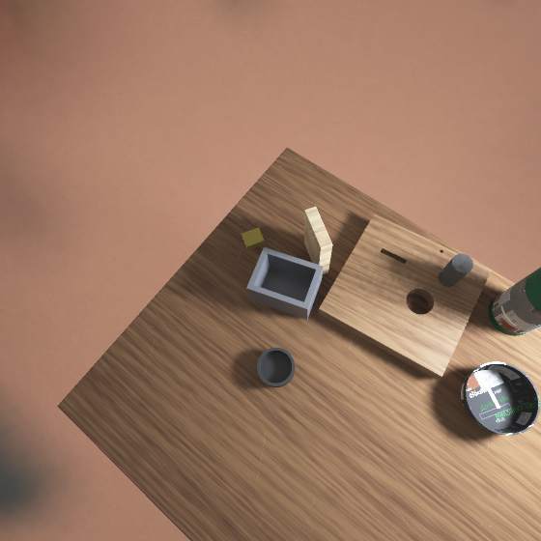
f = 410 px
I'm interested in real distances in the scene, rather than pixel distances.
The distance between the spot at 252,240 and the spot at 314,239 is 13.5 centimetres.
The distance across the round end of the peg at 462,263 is 2.8 centimetres.
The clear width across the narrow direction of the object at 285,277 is 5.3 centimetres.
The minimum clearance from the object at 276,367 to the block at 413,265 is 7.9 centimetres.
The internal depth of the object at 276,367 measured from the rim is 1.7 centimetres.
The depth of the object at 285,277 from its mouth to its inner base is 5.4 centimetres.
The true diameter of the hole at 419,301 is 4.0 centimetres.
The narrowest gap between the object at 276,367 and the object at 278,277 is 5.9 centimetres.
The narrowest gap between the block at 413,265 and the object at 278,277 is 1.2 centimetres.
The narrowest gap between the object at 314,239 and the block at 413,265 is 1.9 centimetres.
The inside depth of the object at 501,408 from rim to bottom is 3.2 centimetres.
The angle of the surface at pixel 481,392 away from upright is 90 deg.
